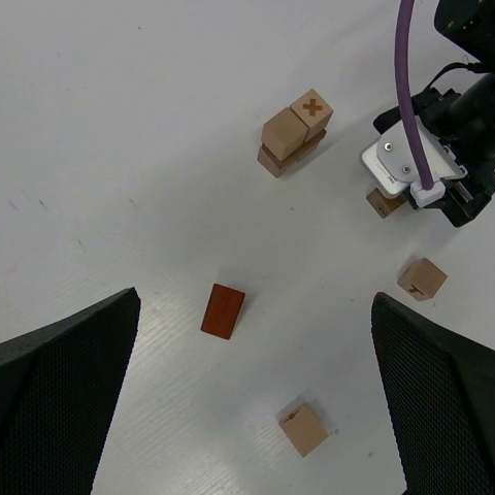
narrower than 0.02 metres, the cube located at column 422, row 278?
Nope.
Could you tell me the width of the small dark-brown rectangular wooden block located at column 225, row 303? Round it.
About 0.03 metres.
